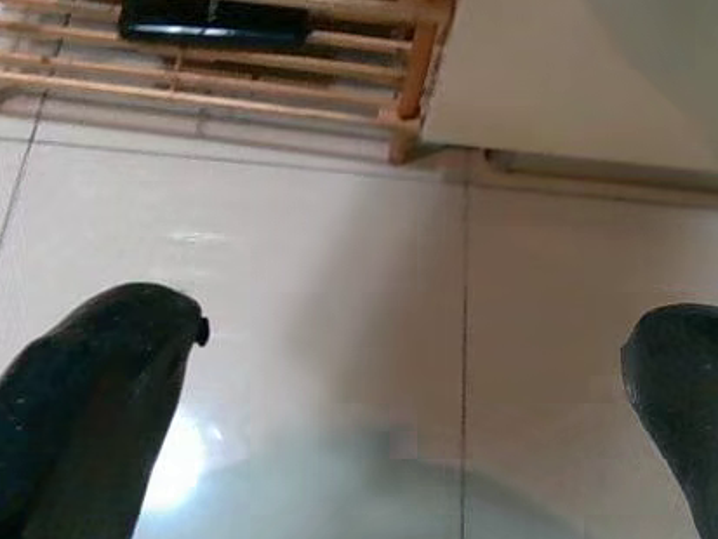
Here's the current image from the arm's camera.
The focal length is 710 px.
The distance from the camera to point <79, 430> comes out to seven centimetres.
From the viewpoint of this photo, point <511, 190> is eighty-six centimetres away.
Measured point to point, point <440, 153> and point <704, 515> are eighty-one centimetres apart.
From the viewpoint, point <440, 153> is farther than point <704, 515> by approximately seventy-nine centimetres.
In this image, the depth of point <303, 332> is roughly eighty centimetres.
From the viewpoint of this photo, point <33, 30> is eighty-two centimetres away.
The straight-line distance between point <33, 30> and point <511, 190> is sixty centimetres.
